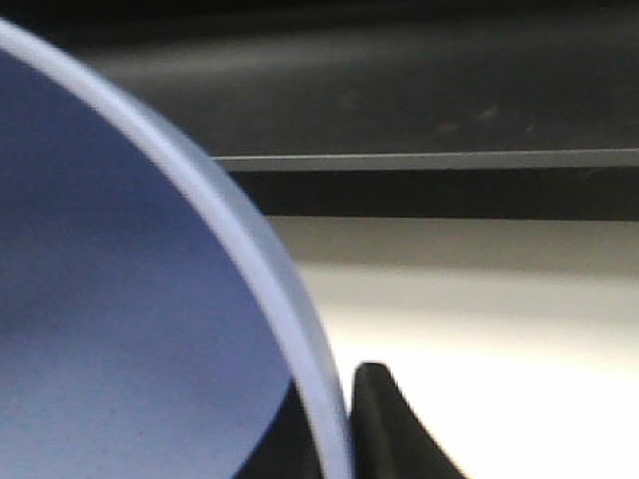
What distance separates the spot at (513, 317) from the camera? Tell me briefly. Somewhere near 13.9 inches.
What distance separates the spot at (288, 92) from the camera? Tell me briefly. Somewhere near 14.2 inches.
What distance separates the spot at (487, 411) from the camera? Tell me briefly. Somewhere near 14.0 inches.
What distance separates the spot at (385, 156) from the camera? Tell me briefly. Somewhere near 12.6 inches.
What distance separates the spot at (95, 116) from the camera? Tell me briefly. Somewhere near 4.8 inches.
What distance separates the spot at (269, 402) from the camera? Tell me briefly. Somewhere near 5.4 inches.
